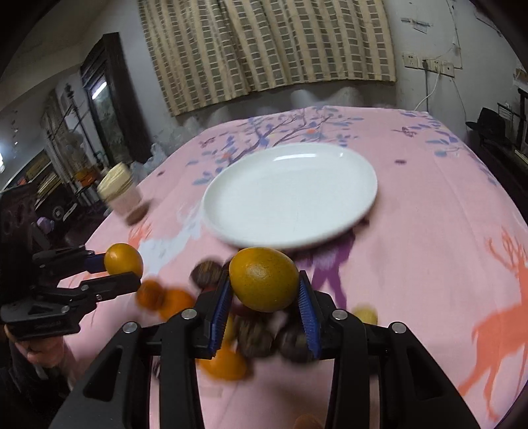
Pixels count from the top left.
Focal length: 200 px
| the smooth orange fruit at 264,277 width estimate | 37 millimetres. |
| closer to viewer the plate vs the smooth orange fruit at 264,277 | The smooth orange fruit. |
